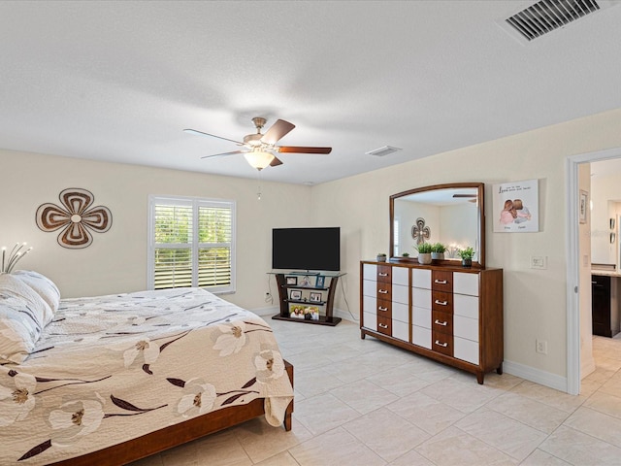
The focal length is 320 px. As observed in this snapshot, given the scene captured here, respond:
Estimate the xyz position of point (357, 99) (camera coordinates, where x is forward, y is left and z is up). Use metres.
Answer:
(2.45, -0.36, 1.03)

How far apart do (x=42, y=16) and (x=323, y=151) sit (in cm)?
195

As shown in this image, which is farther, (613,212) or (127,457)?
(613,212)

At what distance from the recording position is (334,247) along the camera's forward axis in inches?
208

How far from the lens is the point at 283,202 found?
19.5 feet

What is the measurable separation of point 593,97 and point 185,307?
146 inches

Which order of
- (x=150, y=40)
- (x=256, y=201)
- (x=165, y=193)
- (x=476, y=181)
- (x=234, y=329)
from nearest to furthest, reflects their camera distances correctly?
(x=150, y=40)
(x=234, y=329)
(x=476, y=181)
(x=165, y=193)
(x=256, y=201)

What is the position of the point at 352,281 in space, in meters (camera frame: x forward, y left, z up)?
(5.42, -0.72, -0.82)

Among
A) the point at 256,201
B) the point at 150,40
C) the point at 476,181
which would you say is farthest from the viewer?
the point at 256,201

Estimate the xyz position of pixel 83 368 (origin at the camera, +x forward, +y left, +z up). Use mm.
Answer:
(1750, 1249, -746)

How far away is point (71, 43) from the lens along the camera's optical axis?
1752mm

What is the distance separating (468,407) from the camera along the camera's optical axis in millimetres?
2615

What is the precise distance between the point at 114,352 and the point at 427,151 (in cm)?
368

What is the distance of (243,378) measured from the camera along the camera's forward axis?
2.17 m

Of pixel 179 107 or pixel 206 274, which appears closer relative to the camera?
pixel 179 107

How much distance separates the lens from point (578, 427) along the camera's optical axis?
7.63ft

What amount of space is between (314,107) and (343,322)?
3742 mm

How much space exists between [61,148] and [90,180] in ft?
2.03

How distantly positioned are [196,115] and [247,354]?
199 cm

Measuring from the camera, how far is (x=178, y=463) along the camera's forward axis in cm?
199

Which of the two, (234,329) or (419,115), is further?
(419,115)

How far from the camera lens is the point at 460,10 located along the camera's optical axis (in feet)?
4.91

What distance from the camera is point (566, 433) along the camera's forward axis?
2.25 meters
